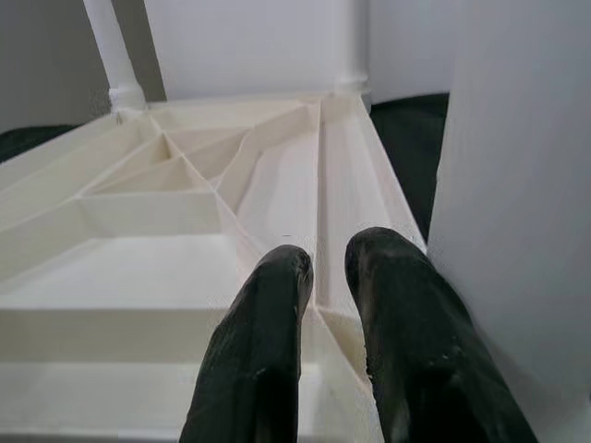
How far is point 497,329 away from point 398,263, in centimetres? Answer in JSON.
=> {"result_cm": 2.1}
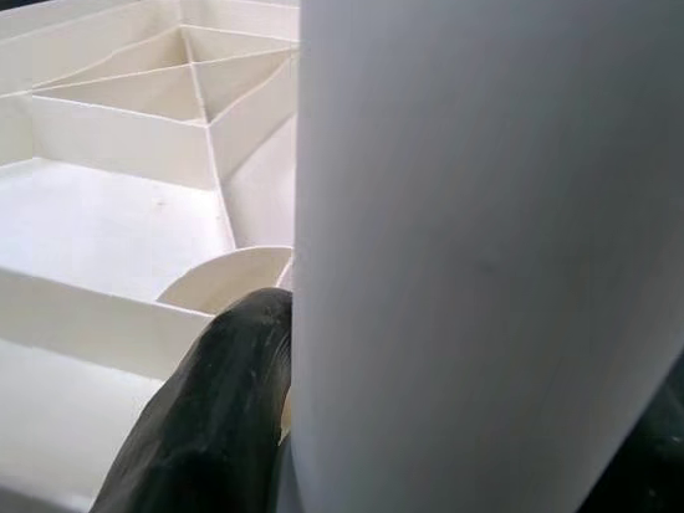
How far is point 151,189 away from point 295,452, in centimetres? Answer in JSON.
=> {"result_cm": 18.3}
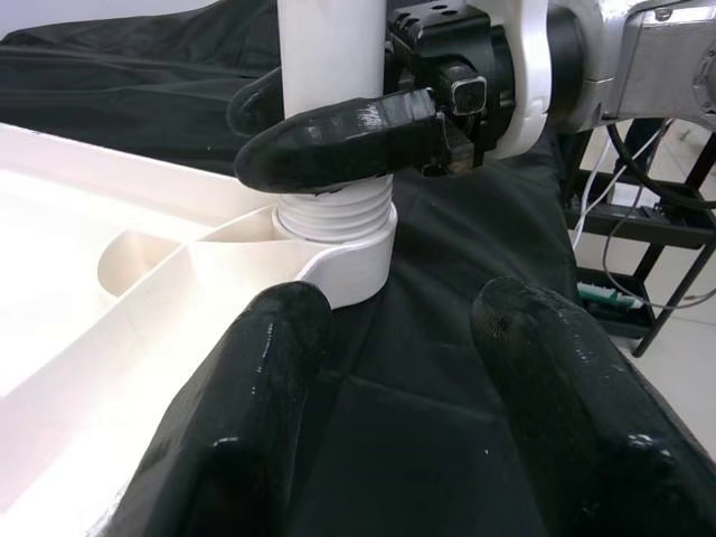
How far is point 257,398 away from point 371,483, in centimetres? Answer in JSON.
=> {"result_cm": 13.9}
